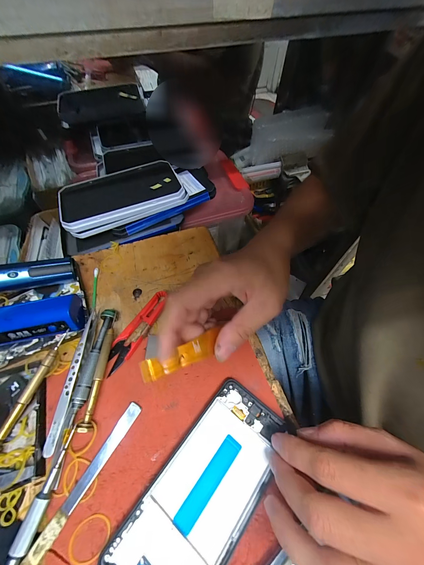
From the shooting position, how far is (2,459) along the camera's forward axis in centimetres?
19.3

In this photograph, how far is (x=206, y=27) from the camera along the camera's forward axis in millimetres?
171

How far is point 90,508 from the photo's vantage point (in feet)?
0.589

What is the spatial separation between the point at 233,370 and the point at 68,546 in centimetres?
17.6

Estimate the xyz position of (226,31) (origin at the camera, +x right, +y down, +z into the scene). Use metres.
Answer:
(0.011, -0.194, 0.178)

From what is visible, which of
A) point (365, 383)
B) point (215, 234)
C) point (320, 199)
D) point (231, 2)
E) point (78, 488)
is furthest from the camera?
point (215, 234)

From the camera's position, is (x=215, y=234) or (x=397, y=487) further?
(x=215, y=234)

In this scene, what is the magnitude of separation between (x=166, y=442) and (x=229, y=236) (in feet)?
1.199

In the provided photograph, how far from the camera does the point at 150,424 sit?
21.0 cm

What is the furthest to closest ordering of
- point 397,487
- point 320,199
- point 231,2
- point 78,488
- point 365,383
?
point 320,199, point 365,383, point 78,488, point 231,2, point 397,487

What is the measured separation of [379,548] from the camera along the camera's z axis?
12.4 centimetres

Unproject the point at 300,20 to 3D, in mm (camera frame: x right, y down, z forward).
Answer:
(71, -208, 183)

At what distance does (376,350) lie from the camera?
25.4 cm

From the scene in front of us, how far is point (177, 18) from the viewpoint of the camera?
0.161m

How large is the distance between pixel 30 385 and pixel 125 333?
0.091m

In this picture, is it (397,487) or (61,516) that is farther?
(61,516)

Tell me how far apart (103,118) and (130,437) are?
54.3 cm

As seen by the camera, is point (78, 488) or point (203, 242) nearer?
point (78, 488)

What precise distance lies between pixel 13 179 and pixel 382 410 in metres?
0.787

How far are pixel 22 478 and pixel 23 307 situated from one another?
0.474 ft

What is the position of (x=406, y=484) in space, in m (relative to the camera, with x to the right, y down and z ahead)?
(0.110, 0.115, 0.131)

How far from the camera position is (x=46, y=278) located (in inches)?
10.05

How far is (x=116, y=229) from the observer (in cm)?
32.7
